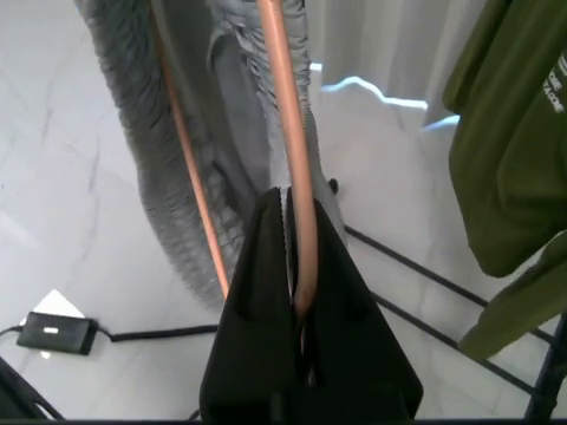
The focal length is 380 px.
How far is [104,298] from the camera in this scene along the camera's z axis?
3.643ft

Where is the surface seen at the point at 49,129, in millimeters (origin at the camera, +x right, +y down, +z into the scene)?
(-973, -346, 1499)

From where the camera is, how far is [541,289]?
45.9 cm

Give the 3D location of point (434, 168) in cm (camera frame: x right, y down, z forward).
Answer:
(49.3, -14.6, 130.2)

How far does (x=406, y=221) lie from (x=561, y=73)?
2.625 ft

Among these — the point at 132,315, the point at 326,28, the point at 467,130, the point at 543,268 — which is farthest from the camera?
the point at 326,28

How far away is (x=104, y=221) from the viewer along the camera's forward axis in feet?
4.114

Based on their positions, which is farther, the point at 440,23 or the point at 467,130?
the point at 440,23

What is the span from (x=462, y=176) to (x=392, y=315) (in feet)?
1.701

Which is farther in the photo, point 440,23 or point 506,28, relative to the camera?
point 440,23

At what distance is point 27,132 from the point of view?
1.495 metres

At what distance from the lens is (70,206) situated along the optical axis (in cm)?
129.4

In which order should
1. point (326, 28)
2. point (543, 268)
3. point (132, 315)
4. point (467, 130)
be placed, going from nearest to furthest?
point (543, 268), point (467, 130), point (132, 315), point (326, 28)

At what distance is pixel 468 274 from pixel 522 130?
2.306 ft

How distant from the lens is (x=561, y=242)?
1.369 feet

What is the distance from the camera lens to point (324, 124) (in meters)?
1.432

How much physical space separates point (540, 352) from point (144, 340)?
102.7 centimetres

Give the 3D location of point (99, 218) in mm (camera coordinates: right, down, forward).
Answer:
(-632, 22, 1261)

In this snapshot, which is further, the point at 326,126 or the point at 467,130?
the point at 326,126

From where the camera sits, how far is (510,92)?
1.736 feet

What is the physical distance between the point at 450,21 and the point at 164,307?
1.175 m

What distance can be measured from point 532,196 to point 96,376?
107.0 cm

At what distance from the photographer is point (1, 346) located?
105.4 cm
